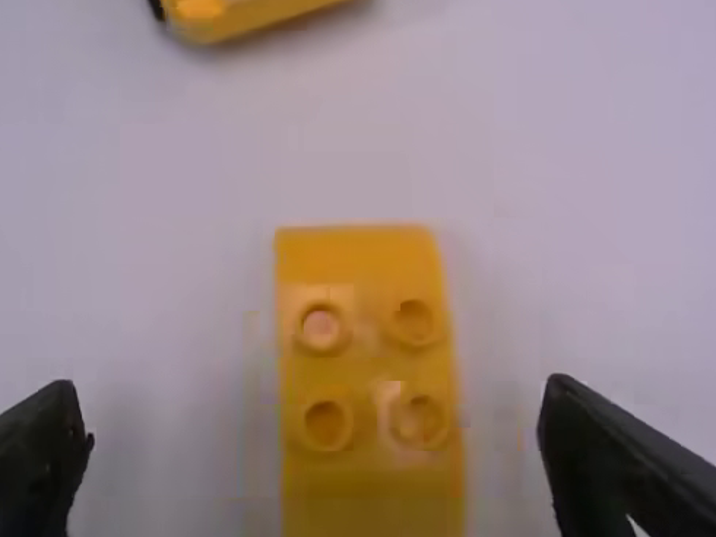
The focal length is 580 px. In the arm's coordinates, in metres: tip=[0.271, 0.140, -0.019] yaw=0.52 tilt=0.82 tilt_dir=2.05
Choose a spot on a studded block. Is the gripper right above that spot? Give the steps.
Studded block: pixel (370, 369)
Going straight down, the gripper lands at: (312, 410)
Error right in the image ≈ 0.010 m
Error up in the image ≈ 0.007 m
Image right, in the arm's axes = (cos(yaw), sin(yaw)) = (cos(0.52), sin(0.52)) = (0.868, 0.497)
Image up, in the arm's axes = (-sin(yaw), cos(yaw)) = (-0.497, 0.868)
Move = error right × image right + error up × image up = 0.010 × (0.868, 0.497) + 0.007 × (-0.497, 0.868) = (0.005, 0.011) m
New position = tip + move = (0.271, 0.140) + (0.005, 0.011) = (0.276, 0.151) m
Distance to move = √(0.005² + 0.011²) = 0.012 m
Lined up (within 0.02 m)? 0.012 < 0.02, so yes
